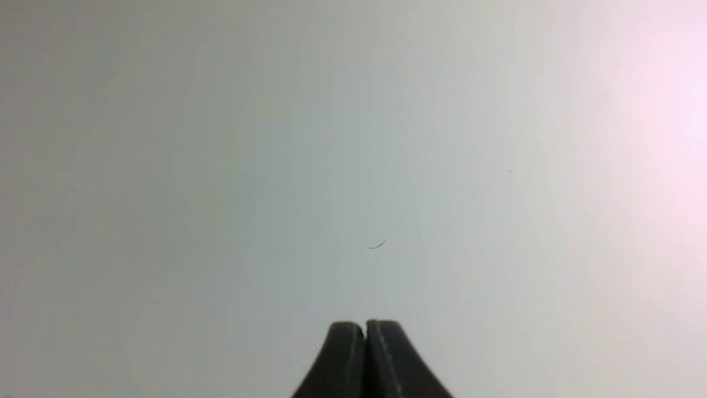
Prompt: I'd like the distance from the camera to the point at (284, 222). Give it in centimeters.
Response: 34.1 cm from the camera.

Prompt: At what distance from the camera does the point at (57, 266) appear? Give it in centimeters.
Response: I'd estimate 32.4 cm.

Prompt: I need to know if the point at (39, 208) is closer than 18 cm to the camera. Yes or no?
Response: no

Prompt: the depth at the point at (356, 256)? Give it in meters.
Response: Close to 0.344 m.

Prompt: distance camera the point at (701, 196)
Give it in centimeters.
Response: Somewhere near 37.4 cm.

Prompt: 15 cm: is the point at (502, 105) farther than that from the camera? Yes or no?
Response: yes

